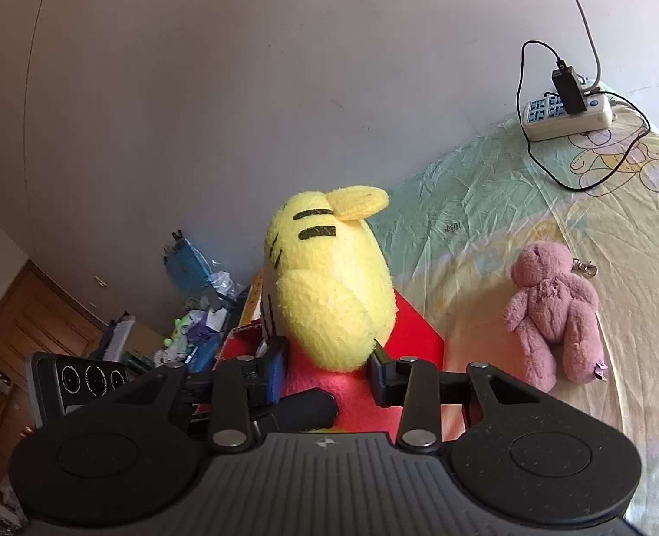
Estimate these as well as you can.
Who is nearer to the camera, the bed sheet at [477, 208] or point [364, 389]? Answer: It's point [364, 389].
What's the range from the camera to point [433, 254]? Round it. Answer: The camera is 48 cm from point [433, 254].
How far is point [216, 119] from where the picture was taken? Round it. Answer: Maybe 70 cm.
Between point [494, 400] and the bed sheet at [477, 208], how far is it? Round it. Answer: 46 cm
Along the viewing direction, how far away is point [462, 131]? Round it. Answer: About 59 cm.
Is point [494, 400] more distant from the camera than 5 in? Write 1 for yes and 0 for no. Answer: 0
